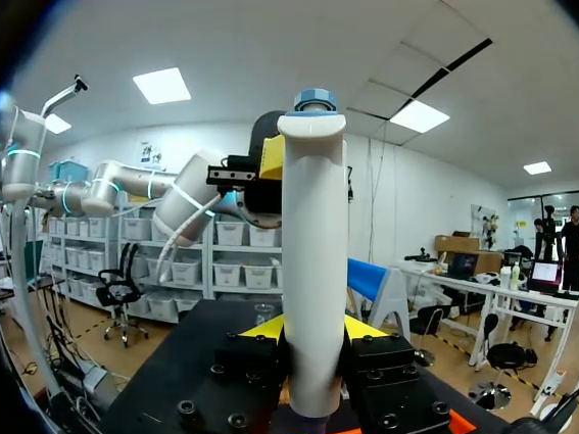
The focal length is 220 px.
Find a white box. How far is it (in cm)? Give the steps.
Pixel: (262, 237)
Edges: (249, 236), (275, 236)
Span in pixels = 275 − 249 = 26 px
Physical span ≈ 25.9 cm
Depth = focal length × physical span ÷ span in pixels = 220 × 25.9 ÷ 26 = 219.2 cm
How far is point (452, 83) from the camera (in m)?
1.37
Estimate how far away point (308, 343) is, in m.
0.09
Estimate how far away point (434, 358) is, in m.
1.58
